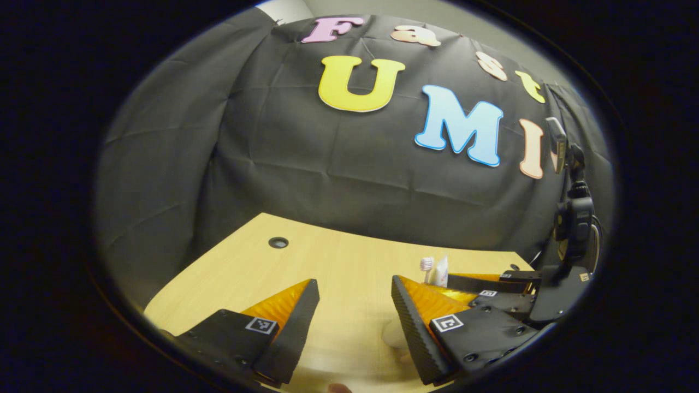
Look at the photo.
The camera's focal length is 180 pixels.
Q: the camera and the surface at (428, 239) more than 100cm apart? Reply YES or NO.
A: NO
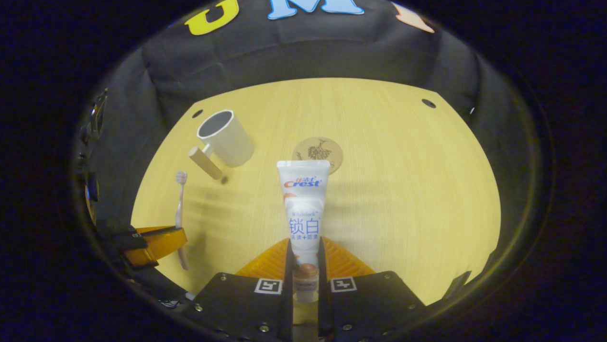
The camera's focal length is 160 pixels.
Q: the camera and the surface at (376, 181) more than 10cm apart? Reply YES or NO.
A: YES
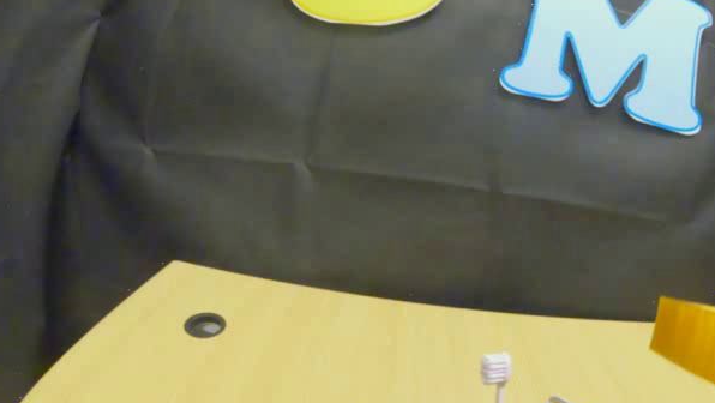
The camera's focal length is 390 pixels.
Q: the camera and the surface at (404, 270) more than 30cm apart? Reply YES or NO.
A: YES
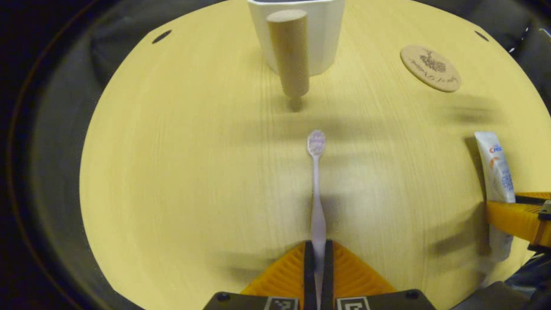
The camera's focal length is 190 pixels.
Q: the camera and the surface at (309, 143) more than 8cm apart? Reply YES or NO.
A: YES
